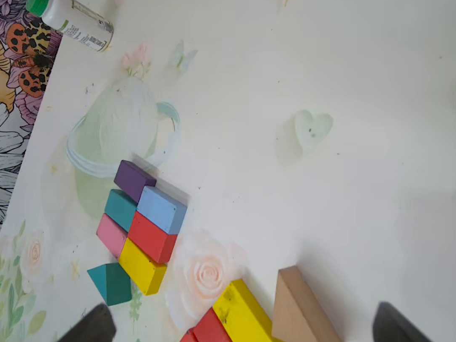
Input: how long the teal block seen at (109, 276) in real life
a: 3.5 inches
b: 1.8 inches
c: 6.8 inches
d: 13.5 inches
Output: b
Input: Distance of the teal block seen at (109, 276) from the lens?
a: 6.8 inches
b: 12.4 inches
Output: b
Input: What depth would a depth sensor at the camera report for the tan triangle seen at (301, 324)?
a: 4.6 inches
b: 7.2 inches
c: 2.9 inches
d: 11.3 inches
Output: b
